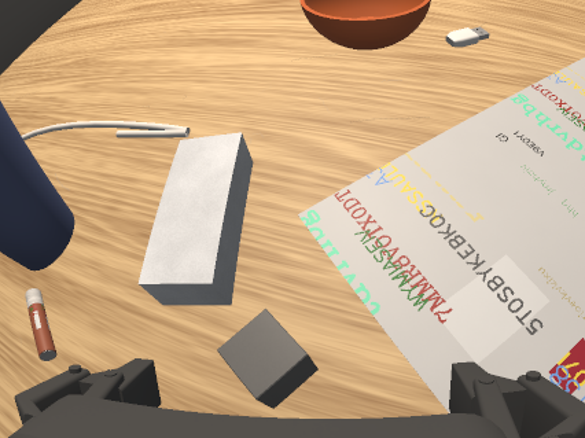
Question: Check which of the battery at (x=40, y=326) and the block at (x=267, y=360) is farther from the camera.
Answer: the battery

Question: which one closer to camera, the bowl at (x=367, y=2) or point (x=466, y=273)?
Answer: point (x=466, y=273)

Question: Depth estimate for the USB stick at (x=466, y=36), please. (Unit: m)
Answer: about 0.259 m

